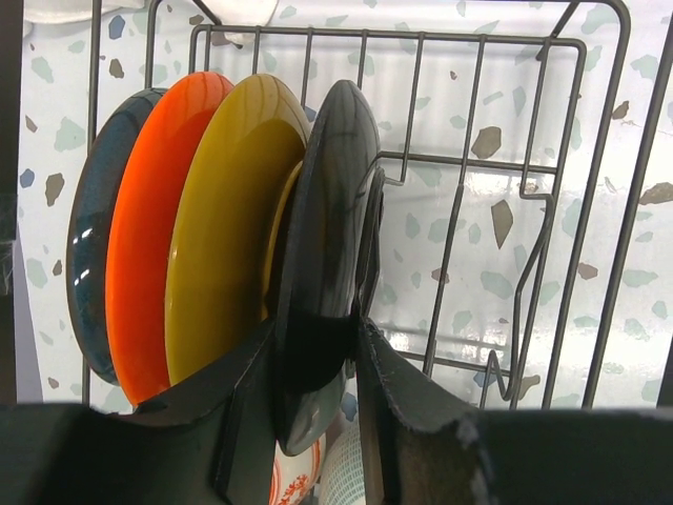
Question: Please tell me the depth of the surface at (507, 92) as seen from the camera.
Answer: About 222 millimeters from the camera.

Question: For this image, determine the depth of the dark plate at (331, 210).
Answer: I'd estimate 121 millimeters.

Question: Find the depth of the surface at (219, 28).
Answer: About 243 millimeters from the camera.

Question: Find the depth of the surface at (342, 357).
Answer: Roughly 139 millimeters from the viewpoint.

Question: does the surface at (536, 28) sit further than 100 millimeters away from the lens
Reply YES or NO.
Answer: YES

Question: Tell me how far it is between the surface at (137, 322) and the dark plate at (331, 210).
Answer: Estimated: 67 millimeters.

Question: Please report the distance between the lens and the surface at (137, 322).
Answer: Depth: 123 millimeters.

